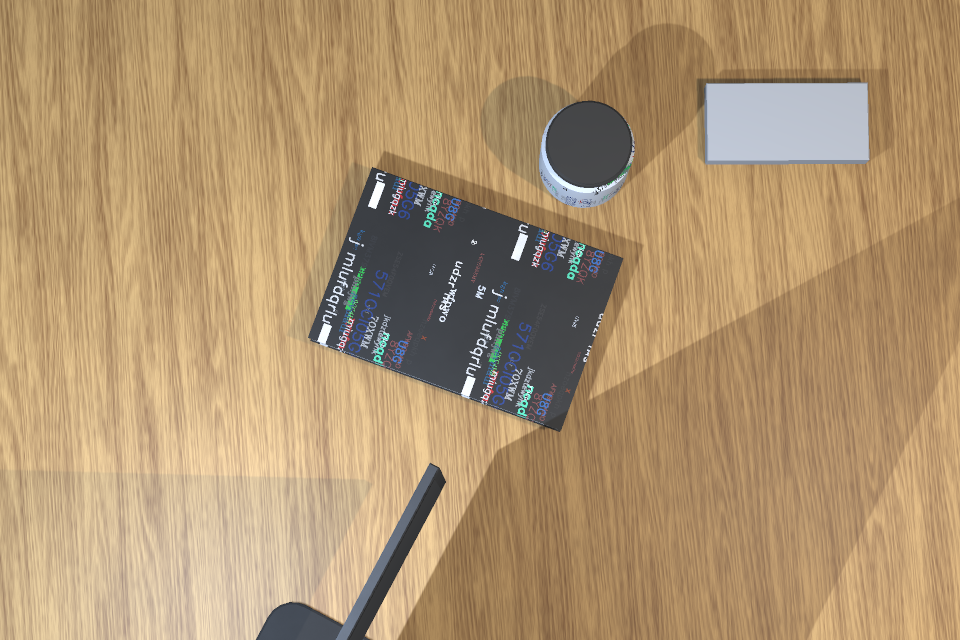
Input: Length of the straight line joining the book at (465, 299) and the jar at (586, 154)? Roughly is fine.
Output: 0.2 m
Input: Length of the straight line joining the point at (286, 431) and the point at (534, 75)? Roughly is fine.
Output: 0.4 m
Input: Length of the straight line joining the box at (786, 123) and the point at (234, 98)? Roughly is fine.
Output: 0.5 m
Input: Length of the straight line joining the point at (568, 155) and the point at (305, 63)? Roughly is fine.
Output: 0.3 m
